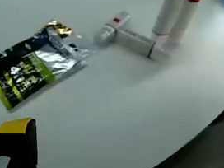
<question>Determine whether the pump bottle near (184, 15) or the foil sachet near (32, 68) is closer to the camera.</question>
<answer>the foil sachet</answer>
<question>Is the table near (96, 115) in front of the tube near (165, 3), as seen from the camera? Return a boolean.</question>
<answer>true</answer>
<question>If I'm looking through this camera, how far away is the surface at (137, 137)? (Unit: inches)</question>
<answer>9.4 in</answer>
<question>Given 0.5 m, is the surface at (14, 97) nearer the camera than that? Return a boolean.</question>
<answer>true</answer>
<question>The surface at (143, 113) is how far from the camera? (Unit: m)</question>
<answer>0.266 m</answer>
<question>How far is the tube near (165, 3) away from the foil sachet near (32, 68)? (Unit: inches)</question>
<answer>10.7 in</answer>
